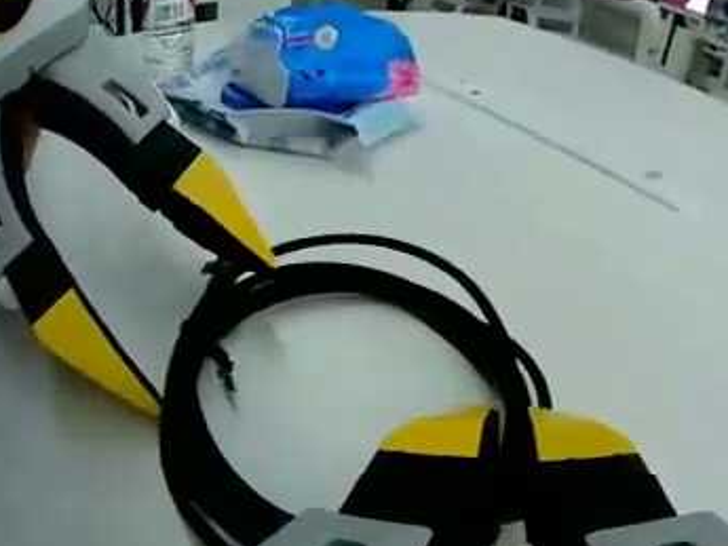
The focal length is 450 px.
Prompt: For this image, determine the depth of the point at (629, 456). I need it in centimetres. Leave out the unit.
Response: 7.4

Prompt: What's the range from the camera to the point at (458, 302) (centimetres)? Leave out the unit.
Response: 19.2

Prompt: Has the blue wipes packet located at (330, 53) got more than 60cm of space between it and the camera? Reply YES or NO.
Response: NO

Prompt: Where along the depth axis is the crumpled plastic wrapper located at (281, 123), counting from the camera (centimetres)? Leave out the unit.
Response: 28.5

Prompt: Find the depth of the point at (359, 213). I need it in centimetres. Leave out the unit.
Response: 24.2

